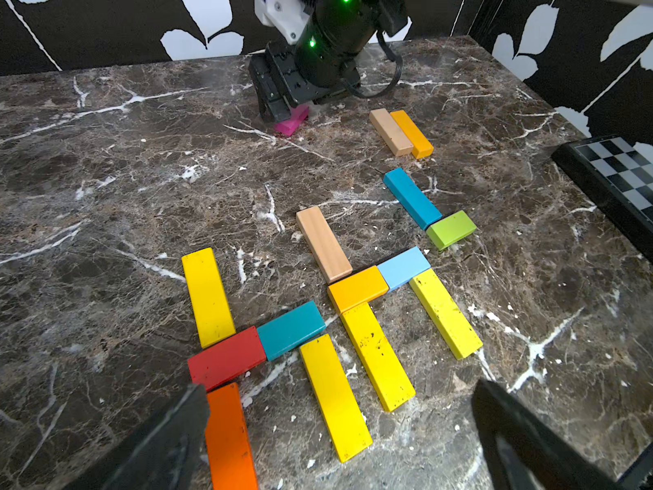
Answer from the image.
Question: depth check: the spot at (338,458) vs the spot at (437,222), which is farther
Answer: The spot at (437,222).

Question: How much distance separates the camera from the spot at (384,440) (cm)?
Answer: Somewhere near 24.1 cm.

Question: Is the spot at (24,306) nearer the camera than the spot at (380,116), or is it the reverse?
Answer: That's the spot at (24,306).

Question: Estimate the camera's range to the spot at (633,338). [cm]
Answer: Around 31.8 cm.

Question: What's the depth to the spot at (130,367) (cm)?
Answer: Maybe 24.5 cm.

